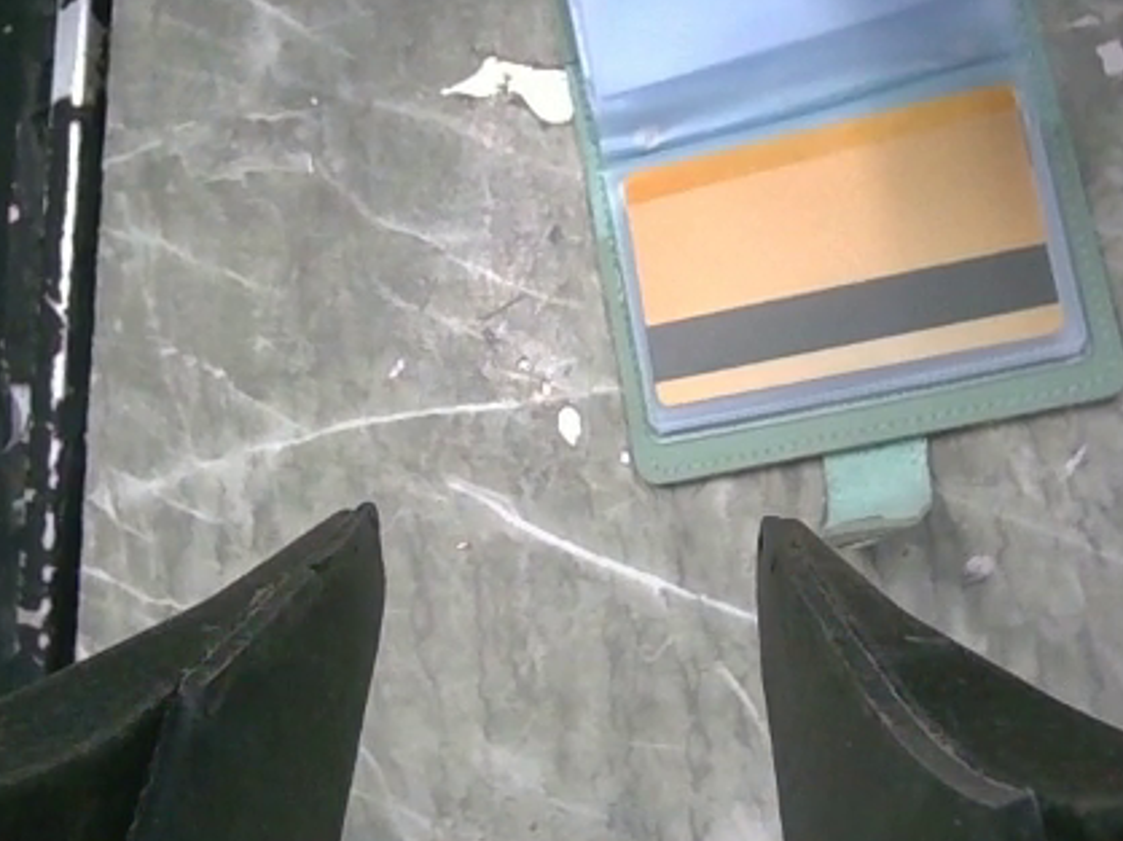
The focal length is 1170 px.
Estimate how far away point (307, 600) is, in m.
0.112
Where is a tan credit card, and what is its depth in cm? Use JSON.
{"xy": [842, 253], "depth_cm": 24.9}
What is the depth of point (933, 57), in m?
0.247
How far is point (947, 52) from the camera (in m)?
0.246
